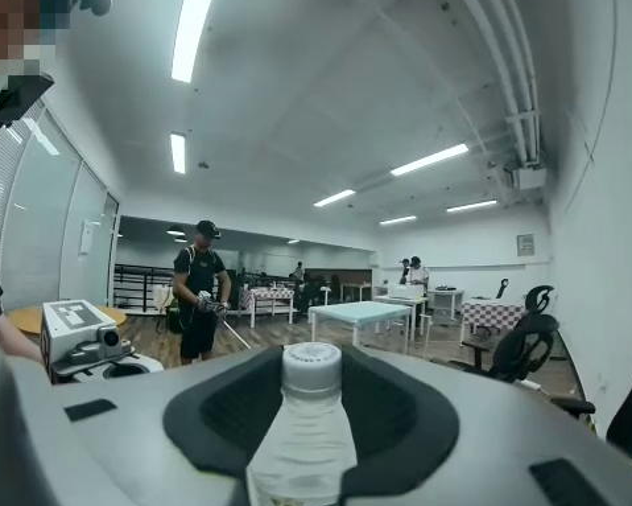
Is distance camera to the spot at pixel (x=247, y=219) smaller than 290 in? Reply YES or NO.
YES
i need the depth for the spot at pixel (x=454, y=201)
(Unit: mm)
Approximately 4747 mm
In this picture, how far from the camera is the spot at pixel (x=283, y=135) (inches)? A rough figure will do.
Approximately 133 in
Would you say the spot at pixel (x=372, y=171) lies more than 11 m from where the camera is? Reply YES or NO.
NO
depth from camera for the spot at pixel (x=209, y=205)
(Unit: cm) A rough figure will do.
Approximately 440 cm
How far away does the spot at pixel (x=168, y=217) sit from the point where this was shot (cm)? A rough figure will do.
Approximately 388 cm
